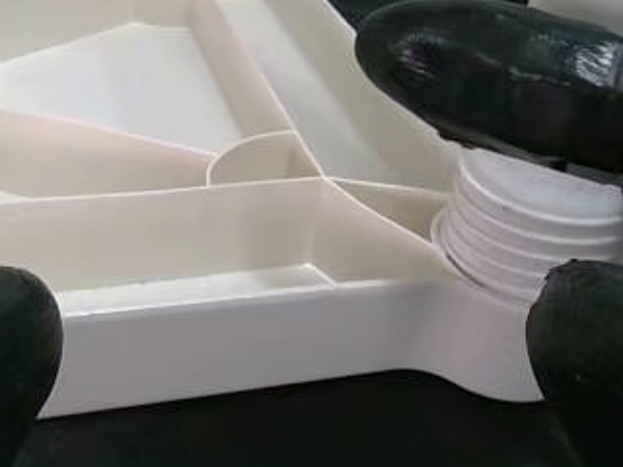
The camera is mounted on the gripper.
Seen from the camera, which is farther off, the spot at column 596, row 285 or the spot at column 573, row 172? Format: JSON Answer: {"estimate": "spot at column 573, row 172"}
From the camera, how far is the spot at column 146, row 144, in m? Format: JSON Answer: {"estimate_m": 0.242}
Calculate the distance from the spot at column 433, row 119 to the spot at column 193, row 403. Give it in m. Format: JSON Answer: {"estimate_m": 0.102}
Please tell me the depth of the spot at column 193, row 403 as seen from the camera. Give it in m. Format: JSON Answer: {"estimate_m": 0.208}
